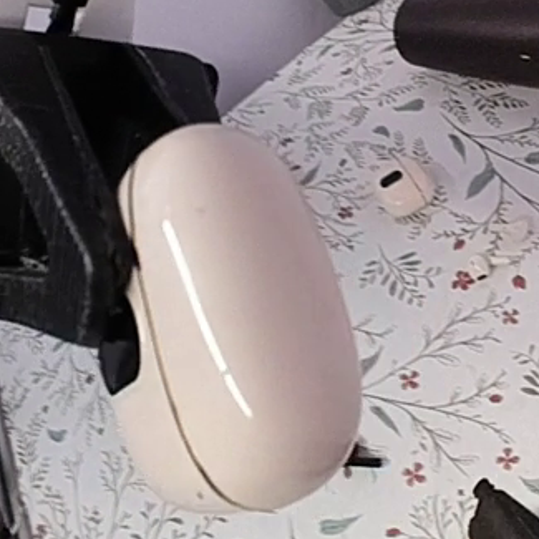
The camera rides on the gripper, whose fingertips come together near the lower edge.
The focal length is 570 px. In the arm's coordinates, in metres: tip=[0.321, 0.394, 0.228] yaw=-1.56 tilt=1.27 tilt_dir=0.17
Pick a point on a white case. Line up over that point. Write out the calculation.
White case: pixel (233, 340)
Spot straight below the gripper: (241, 534)
Error right in the picture ≈ 0.023 m
Error up in the picture ≈ 0.008 m
Picture right, in the arm's axes = (cos(yaw), sin(yaw)) = (cos(-1.56), sin(-1.56)) = (0.011, -1.000)
Picture up, in the arm's axes = (-sin(yaw), cos(yaw)) = (1.000, 0.011)
Move = error right × picture right + error up × picture up = 0.023 × (0.011, -1.000) + 0.008 × (1.000, 0.011) = (0.008, -0.023) m
New position = tip + move = (0.321, 0.394) + (0.008, -0.023) = (0.329, 0.371) m
Distance to move = √(0.008² + (-0.023)²) = 0.024 m
Lined up before moving (within 0.02 m)? 0.024 ≥ 0.02, so no
